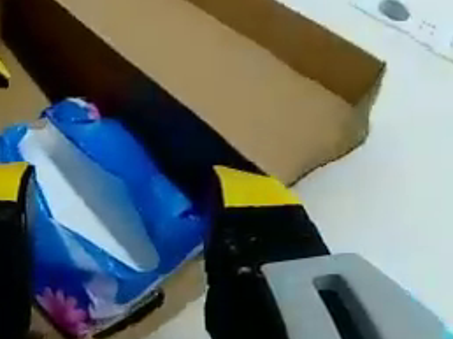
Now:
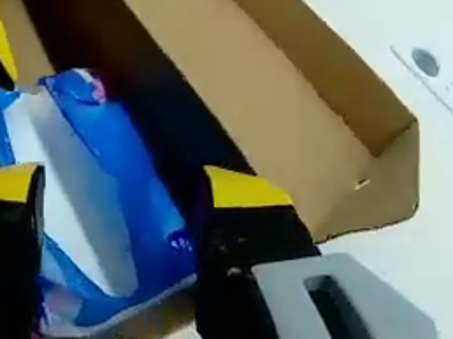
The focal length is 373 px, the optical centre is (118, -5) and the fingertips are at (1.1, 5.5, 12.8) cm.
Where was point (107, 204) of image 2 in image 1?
[121, 202]
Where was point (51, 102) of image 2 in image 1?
[56, 130]
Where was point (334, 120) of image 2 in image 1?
[313, 88]
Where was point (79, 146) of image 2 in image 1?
[87, 160]
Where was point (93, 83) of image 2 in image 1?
[87, 106]
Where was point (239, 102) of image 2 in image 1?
[219, 96]
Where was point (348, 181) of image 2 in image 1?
[331, 134]
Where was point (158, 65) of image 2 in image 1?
[140, 82]
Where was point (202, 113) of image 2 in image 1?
[177, 108]
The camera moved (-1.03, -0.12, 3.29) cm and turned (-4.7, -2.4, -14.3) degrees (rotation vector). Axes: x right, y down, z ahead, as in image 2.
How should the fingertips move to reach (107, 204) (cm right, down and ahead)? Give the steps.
Match in image 1: (121, 202)
Lens distortion: large, but it mostly cancels out here
With the camera's turn undone = (121, 202) rotated by (4.7, 2.4, 14.3) degrees = (91, 160)
Shift in y = 160 - 204 = -44 px
Pixels from centre = 160 - (-5) = 165 px
Depth = (focal length * move down - pixels from centre * move ahead) / shift = (373 * (-0.12) - 165 * 3.29) / (-44) = (-44.76 - 542.85) / (-44) = -587.61 / (-44) = 13.4 cm
Right of the camera: about -0.4 cm
Down from the camera: about 8.5 cm
From the fingertips = (right, down, depth) - fingertips = (-0.4, 8.5, 13.4) - (1.1, 5.5, 12.8) = (-1.5, 3.0, 0.6) cm
Between the fingers? no
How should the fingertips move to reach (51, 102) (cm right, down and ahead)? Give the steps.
Match in image 1: (56, 130)
Lens distortion: too large to triangulate
Depth: about 16.6 cm
Right of the camera: about -3.1 cm
Down from the camera: about 5.0 cm
From the fingertips = (right, down, depth) - fingertips = (-3.1, 5.0, 16.6) - (1.1, 5.5, 12.8) = (-4.2, -0.5, 3.8) cm
Between the fingers? no
